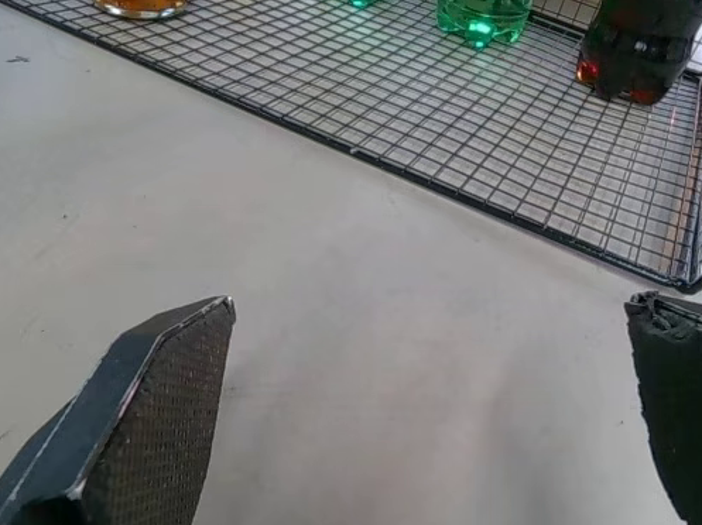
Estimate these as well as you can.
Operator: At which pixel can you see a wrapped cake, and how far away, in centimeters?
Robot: no wrapped cake in this image
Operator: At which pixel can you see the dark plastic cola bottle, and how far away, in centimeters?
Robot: (650, 2), 28.8 cm
